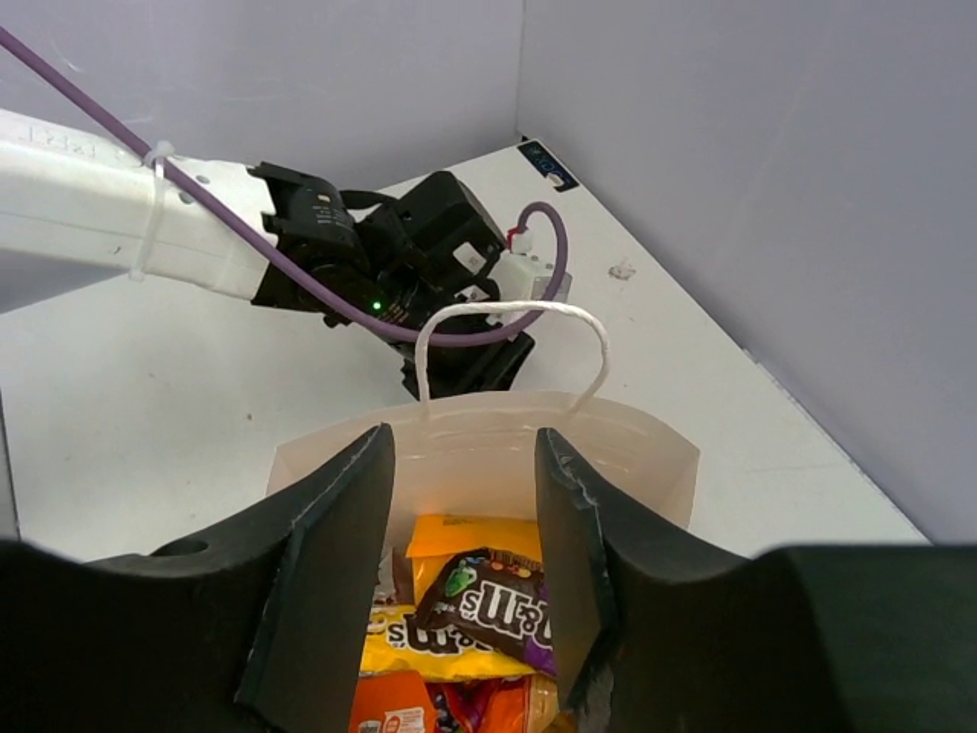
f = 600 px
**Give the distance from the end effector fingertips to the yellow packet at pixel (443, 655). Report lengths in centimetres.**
Looks like 21.5 centimetres.

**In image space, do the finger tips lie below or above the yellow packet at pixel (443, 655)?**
The finger tips appear above the yellow packet at pixel (443, 655) in the image.

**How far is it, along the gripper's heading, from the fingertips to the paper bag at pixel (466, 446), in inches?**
The paper bag at pixel (466, 446): 3.5 inches.

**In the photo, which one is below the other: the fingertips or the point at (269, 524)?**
The point at (269, 524) appears below the fingertips in the photo.

